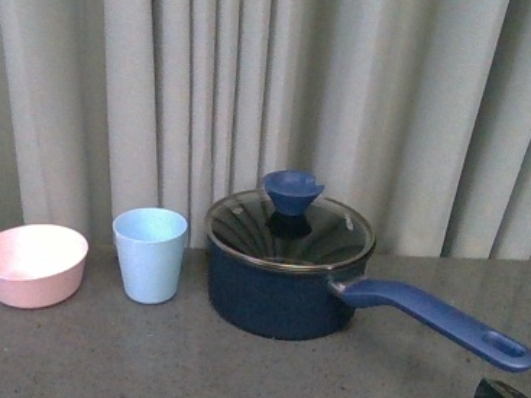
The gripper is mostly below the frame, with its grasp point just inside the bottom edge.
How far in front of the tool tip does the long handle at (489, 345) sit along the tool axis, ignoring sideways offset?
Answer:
Around 25.1 cm.
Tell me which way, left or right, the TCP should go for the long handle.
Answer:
Right.
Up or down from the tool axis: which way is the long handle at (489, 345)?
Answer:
Down.
